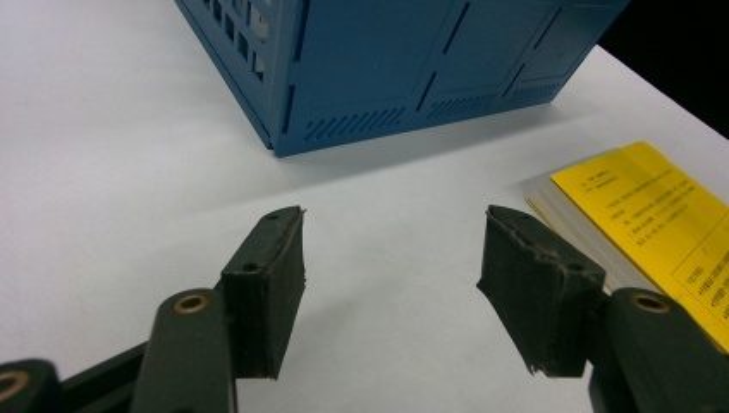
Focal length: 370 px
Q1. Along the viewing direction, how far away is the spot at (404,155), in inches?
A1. Roughly 8.3 in from the viewpoint.

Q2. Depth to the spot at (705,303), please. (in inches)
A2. Maybe 6.7 in.

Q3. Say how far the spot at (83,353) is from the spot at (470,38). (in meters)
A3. approx 0.206 m

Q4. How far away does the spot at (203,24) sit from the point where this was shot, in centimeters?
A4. I'd estimate 21.7 cm.

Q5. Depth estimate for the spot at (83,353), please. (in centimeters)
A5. Estimated at 10.9 cm.

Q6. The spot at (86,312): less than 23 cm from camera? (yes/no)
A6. Yes

